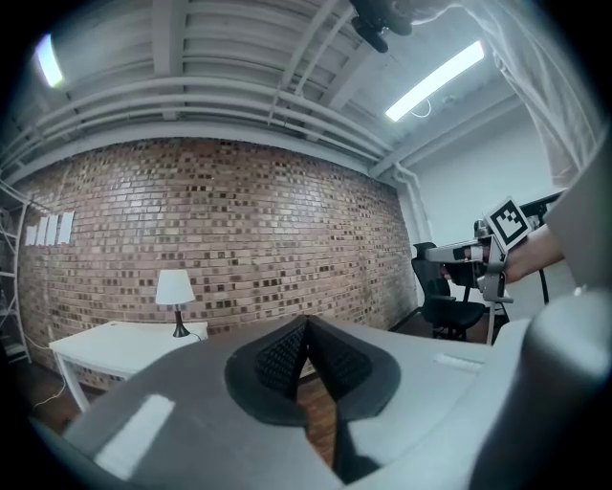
Input: Range to the brick wall at x=239, y=221?
1. 0.6 meters
2. 1.1 meters
Output: 2. 1.1 meters
Input: From where this photo was taken, how far away is the spot at pixel x=302, y=184?
1. 0.9 meters
2. 1.4 meters
Output: 2. 1.4 meters
Input: Out of the spot at pixel x=298, y=229 and the spot at pixel x=407, y=144, which one is the farther away?
1. the spot at pixel x=298, y=229
2. the spot at pixel x=407, y=144
Output: 2. the spot at pixel x=407, y=144
Input: I wonder if the spot at pixel x=256, y=258 is further away from the camera than the spot at pixel x=330, y=300.
1. Yes
2. No
Output: 2. No
Input: How much is the distance from the brick wall at x=239, y=221 to the spot at pixel x=298, y=229? Round it.
Output: 0.5 meters.
Input: Is the spot at pixel x=250, y=142 or the spot at pixel x=422, y=238 the nearer one?
1. the spot at pixel x=250, y=142
2. the spot at pixel x=422, y=238
Output: 1. the spot at pixel x=250, y=142
